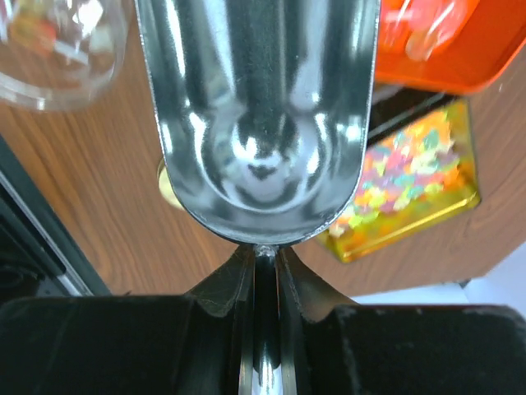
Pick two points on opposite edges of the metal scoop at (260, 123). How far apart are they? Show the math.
Actual size ≈ 5.9 cm
Edge pixels: (158, 123), (367, 123)
Size in pixels = 367 - 158 = 209 px
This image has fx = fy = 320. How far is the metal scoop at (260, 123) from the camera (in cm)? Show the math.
Depth = focal length · actual size / size in pixels = 320 · 5.9 / 209 = 9.0 cm
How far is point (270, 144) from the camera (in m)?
0.094
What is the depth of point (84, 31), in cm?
20.0
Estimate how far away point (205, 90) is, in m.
0.087
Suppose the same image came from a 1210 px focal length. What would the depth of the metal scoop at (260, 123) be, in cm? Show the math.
Depth = focal length · actual size / size in pixels = 1210 · 5.9 / 209 = 34.2 cm
